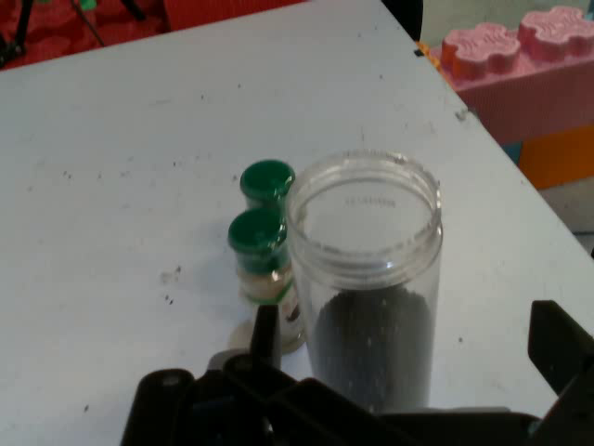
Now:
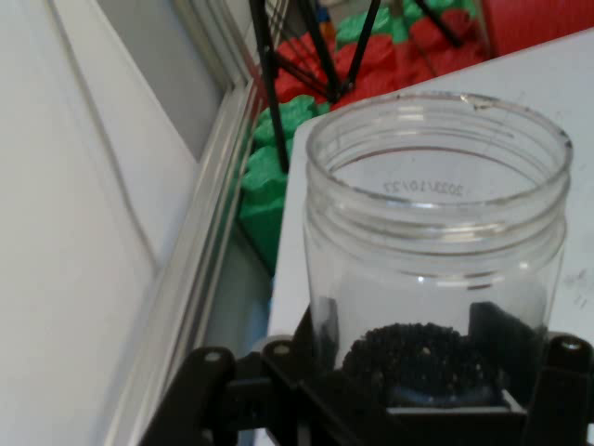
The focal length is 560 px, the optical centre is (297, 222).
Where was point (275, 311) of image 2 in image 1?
out of view
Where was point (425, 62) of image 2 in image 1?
[106, 32]
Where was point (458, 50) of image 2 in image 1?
[139, 23]
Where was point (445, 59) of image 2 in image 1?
[125, 30]
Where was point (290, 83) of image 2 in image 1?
out of view
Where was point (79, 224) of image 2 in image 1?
out of view
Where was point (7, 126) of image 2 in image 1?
out of view
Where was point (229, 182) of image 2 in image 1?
out of view
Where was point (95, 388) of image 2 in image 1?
out of view
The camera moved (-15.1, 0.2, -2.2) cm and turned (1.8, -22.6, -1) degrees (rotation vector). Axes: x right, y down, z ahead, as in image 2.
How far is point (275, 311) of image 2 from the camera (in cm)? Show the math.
In image 1: out of view, so can't triangulate
Depth by eye ≈ 58.9 cm
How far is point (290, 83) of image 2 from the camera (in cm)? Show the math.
In image 1: out of view, so can't triangulate
Depth by eye ≈ 113.5 cm
